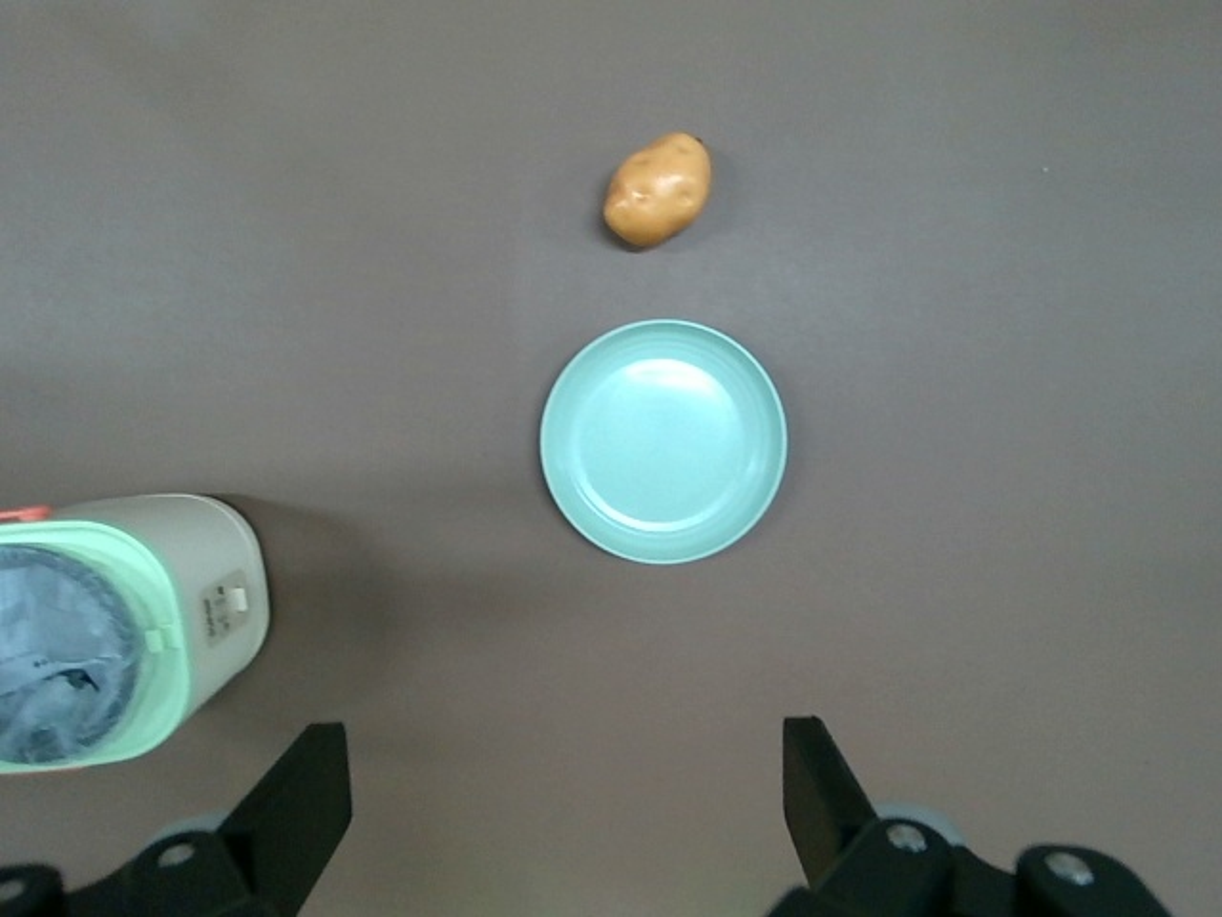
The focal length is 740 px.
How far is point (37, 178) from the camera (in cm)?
58.4
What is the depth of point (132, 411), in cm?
60.6
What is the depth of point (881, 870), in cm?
8.8
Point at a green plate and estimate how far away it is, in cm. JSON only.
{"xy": [663, 419], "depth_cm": 60.9}
